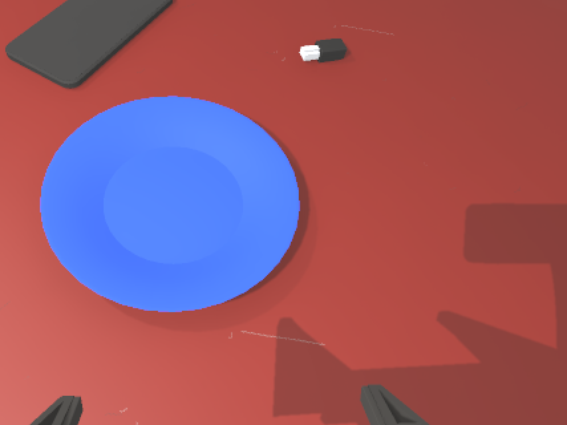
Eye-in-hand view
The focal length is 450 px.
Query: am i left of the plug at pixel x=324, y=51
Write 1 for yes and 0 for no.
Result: 1
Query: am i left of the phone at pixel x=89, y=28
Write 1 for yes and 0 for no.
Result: 0
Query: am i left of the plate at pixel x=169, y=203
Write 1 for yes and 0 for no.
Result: 0
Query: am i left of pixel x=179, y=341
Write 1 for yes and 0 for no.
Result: 0
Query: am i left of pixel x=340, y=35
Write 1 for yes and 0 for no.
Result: 1
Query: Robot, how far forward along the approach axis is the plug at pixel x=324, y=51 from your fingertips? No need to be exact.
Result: Roughly 0.33 metres ahead of the tips.
